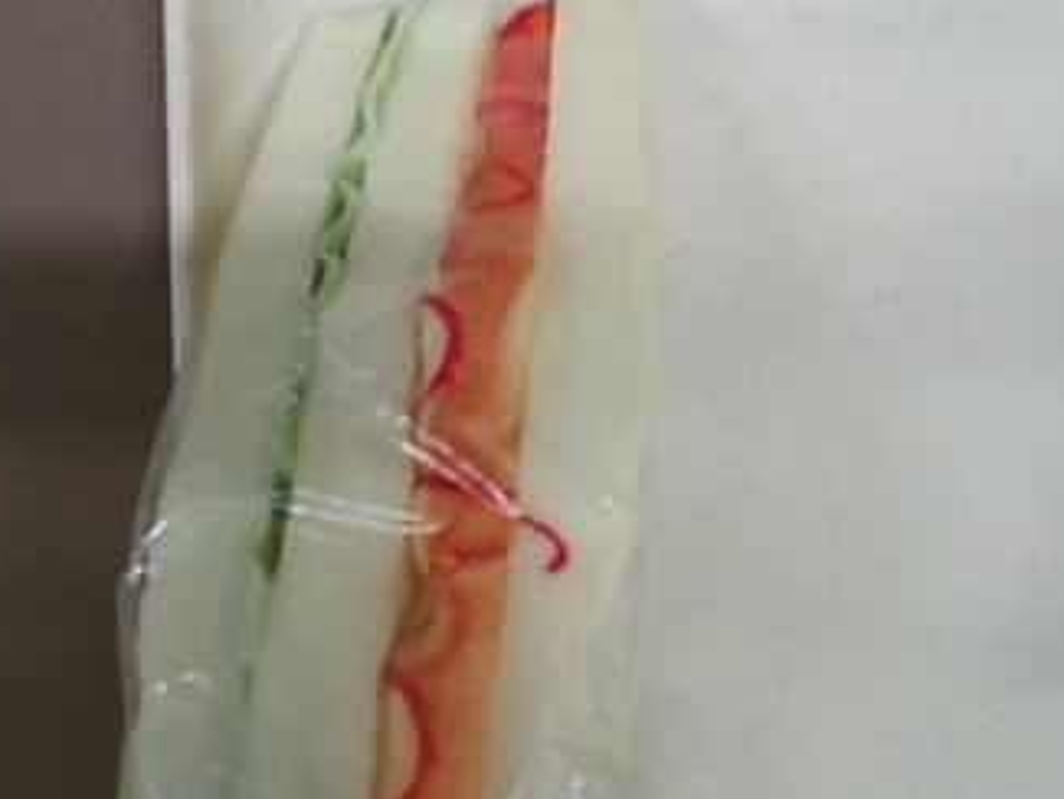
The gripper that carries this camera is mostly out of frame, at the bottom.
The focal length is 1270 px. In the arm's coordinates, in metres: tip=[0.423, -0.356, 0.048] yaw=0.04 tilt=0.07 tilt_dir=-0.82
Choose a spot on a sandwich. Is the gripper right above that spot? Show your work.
Sandwich: pixel (404, 561)
Where the gripper would land: (454, 633)
Gap right in the picture ≈ -0.002 m
Gap up in the picture ≈ 0.045 m
Picture right, in the arm's axes = (cos(yaw), sin(yaw)) = (cos(0.04), sin(0.04)) = (0.999, 0.040)
Picture up, in the arm's axes = (-sin(yaw), cos(yaw)) = (-0.040, 0.999)
Move = gap right * picture right + gap up * picture up = -0.002 * (0.999, 0.040) + 0.045 * (-0.040, 0.999) = (-0.004, 0.045) m
New position = tip + move = (0.423, -0.356) + (-0.004, 0.045) = (0.419, -0.311) m
Length of the move = sqrt((-0.004)^2 + 0.045^2) = 0.045 m
Lined up (within 0.02 m)? 0.045 >= 0.02, so no
